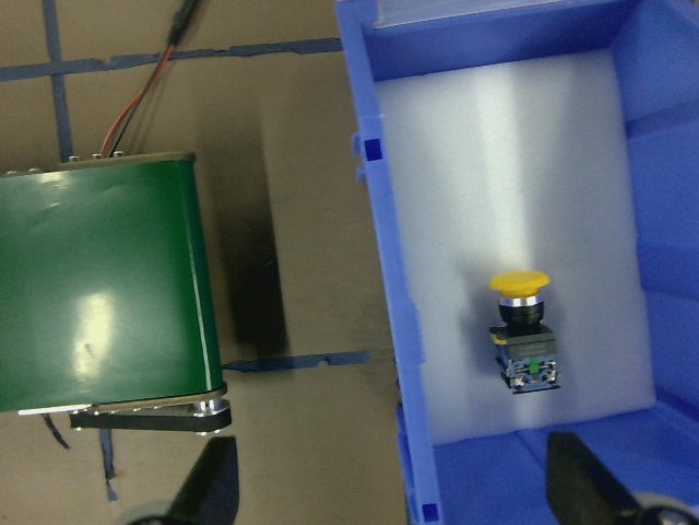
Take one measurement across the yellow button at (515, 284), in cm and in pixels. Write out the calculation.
Actual size ≈ 3.7 cm
Edges: (489, 284), (546, 284)
Apparent size = 546 − 489 = 57 px
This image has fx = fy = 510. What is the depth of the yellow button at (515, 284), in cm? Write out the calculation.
Distance from the camera = focal length × actual size ÷ apparent size = 510 × 3.7 ÷ 57 = 33.1 cm
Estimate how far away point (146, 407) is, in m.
0.329
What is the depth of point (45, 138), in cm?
38.3
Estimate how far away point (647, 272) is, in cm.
36.4
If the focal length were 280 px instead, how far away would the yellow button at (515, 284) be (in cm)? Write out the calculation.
Distance from the camera = focal length × actual size ÷ apparent size = 280 × 3.7 ÷ 57 = 18.2 cm
